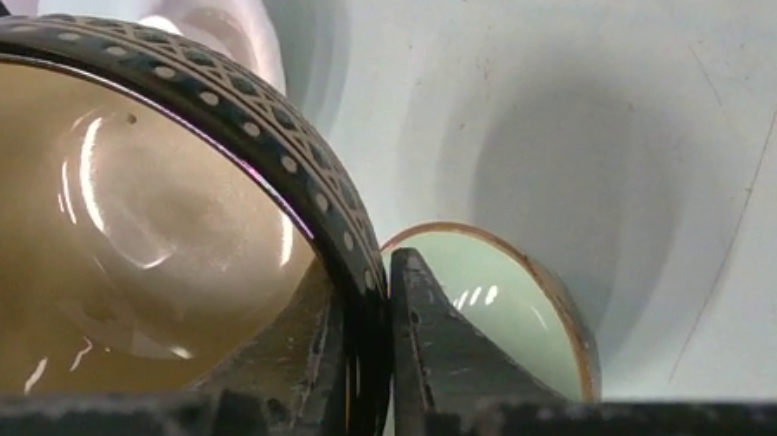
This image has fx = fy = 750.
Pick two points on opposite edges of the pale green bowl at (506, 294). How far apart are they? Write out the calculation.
True span ≈ 8.8 cm
Opposite edges: (417, 225), (597, 369)
Span in pixels = √((597 − 417)² + (369 − 225)²) = 231 px
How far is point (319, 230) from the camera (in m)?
0.108
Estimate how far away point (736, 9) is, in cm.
27.4
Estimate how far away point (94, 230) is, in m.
0.160
